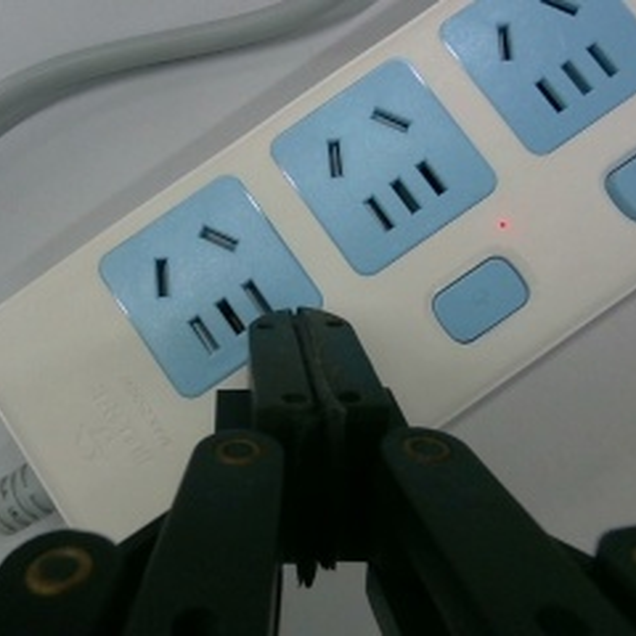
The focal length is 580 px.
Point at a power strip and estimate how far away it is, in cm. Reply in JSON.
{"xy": [512, 162], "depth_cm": 11.4}
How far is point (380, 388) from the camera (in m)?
0.078
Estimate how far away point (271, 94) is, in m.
0.149
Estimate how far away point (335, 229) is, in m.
0.115
